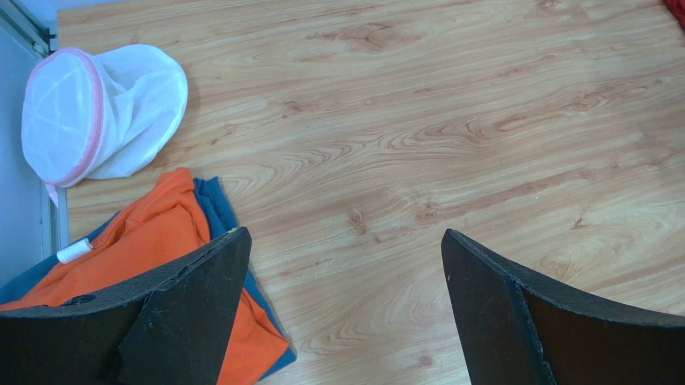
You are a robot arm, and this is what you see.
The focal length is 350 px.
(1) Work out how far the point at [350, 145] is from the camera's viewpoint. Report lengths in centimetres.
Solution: 45.7 cm
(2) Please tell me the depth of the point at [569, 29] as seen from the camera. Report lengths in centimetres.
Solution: 55.3 cm
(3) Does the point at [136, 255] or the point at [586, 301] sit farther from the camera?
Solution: The point at [136, 255]
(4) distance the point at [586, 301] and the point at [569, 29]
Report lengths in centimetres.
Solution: 63.7 cm
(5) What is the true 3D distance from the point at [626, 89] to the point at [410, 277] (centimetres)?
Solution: 44.9 cm
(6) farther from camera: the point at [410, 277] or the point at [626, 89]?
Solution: The point at [626, 89]
